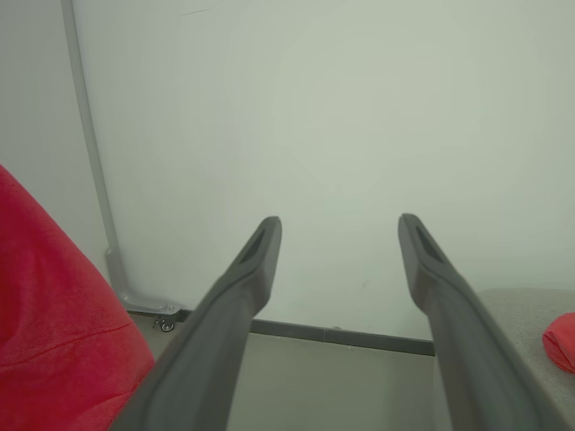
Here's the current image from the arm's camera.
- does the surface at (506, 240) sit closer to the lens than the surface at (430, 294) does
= No
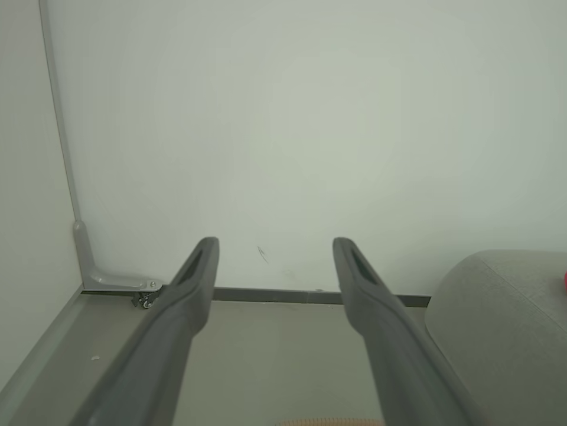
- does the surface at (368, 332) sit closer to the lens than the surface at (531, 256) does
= Yes
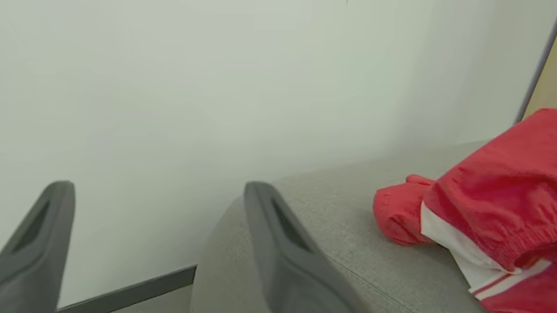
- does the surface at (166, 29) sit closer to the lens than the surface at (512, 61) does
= Yes
